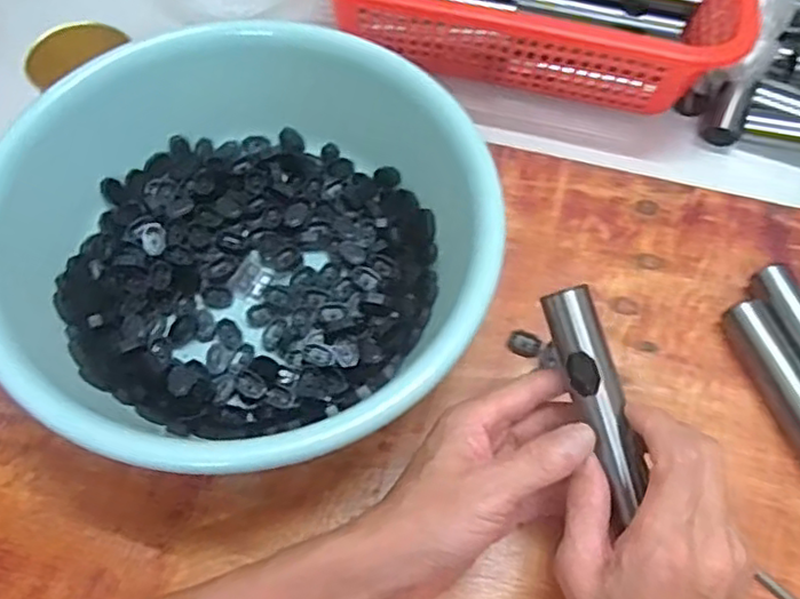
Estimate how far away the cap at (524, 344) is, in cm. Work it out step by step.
Opposite edges: (508, 338), (541, 351)
Physical span ≈ 2.4 cm
Span in pixels = √((541 − 508)² + (351 − 338)²) = 35 px
Focal length ≈ 690 px
Depth = focal length × physical span / span in pixels = 690 × 2.4 / 35 = 47.3 cm
